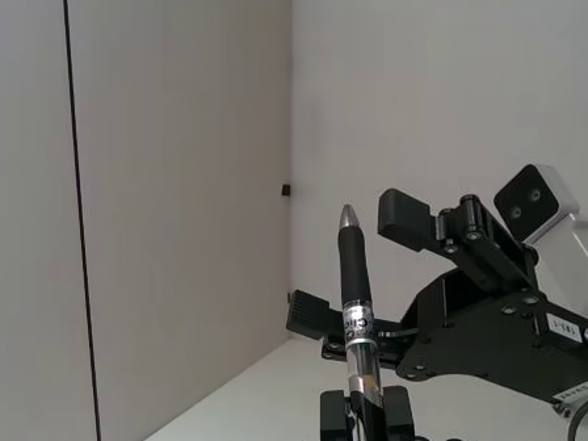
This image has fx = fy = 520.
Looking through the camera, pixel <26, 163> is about 17.9 inches away.
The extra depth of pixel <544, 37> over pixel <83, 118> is 7.6 inches.
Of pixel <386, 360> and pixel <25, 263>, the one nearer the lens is pixel <386, 360>.
